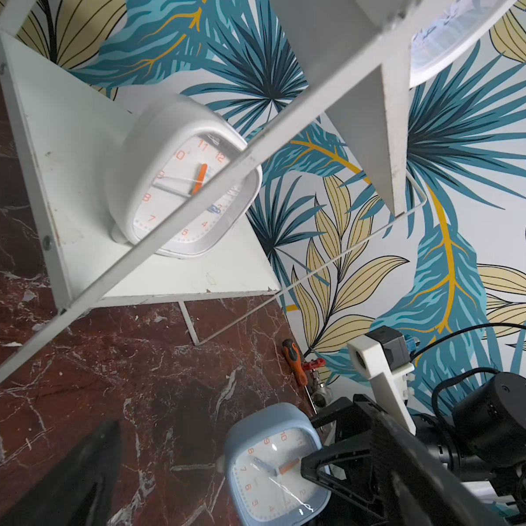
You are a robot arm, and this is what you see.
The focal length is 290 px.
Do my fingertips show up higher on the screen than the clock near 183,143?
No.

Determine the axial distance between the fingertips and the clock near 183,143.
The approach depth from the fingertips to the clock near 183,143 is about 110 millimetres.

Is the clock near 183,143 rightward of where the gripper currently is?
No

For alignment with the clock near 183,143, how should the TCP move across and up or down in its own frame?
In the gripper's frame, pointing the fingers straight at the clock near 183,143 calls for a shift of 34 millimetres left and 69 millimetres up.

